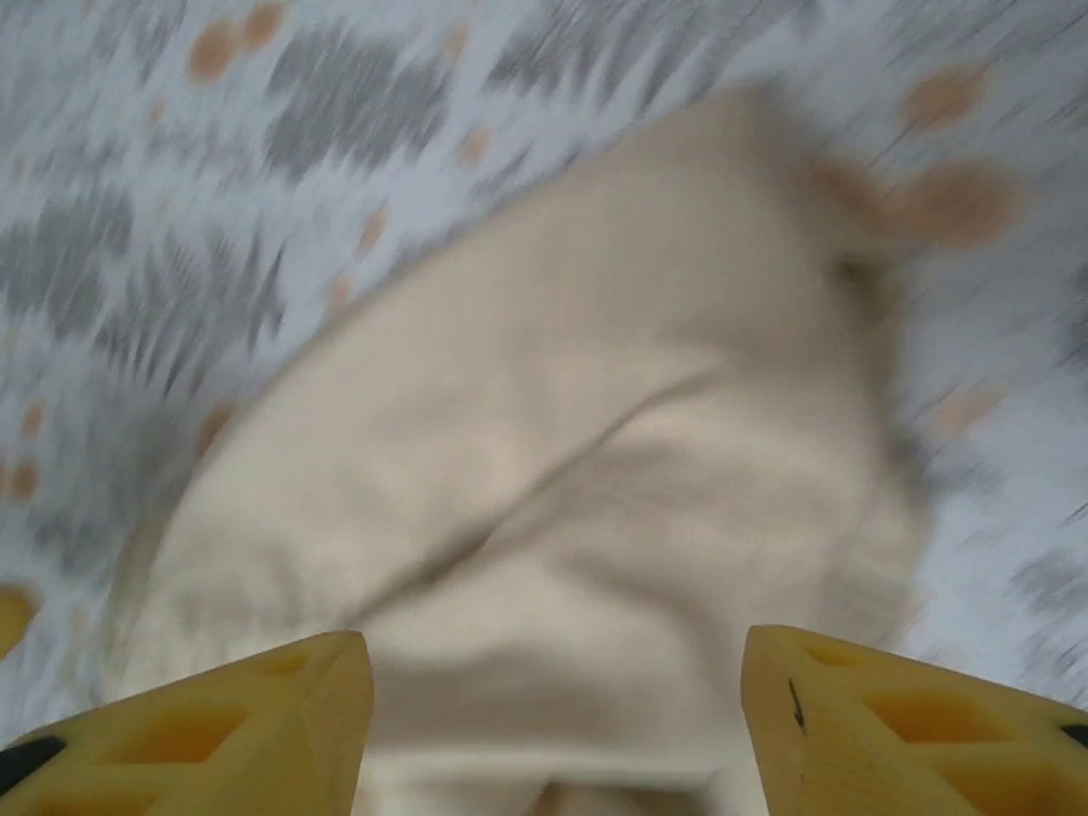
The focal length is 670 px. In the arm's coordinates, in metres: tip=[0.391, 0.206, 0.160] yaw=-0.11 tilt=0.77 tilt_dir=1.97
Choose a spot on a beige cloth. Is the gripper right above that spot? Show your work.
Beige cloth: at (587, 451)
Going straight down, the gripper lands at: (721, 600)
Offset right in the image ≈ -0.044 m
Offset up in the image ≈ 0.050 m
Image right, in the arm's axes = (cos(yaw), sin(yaw)) = (cos(-0.11), sin(-0.11)) = (0.994, -0.110)
Image up, in the arm's axes = (-sin(yaw), cos(yaw)) = (0.110, 0.994)
Move = offset right * image right + offset up * image up = -0.044 * (0.994, -0.110) + 0.050 * (0.110, 0.994) = (-0.038, 0.055) m
Target = tip + move = (0.391, 0.206) + (-0.038, 0.055) = (0.353, 0.261) m
Distance to move = sqrt((-0.038)^2 + 0.055^2) = 0.067 m
Lined up (within 0.02 m)? 0.067 >= 0.02, so no
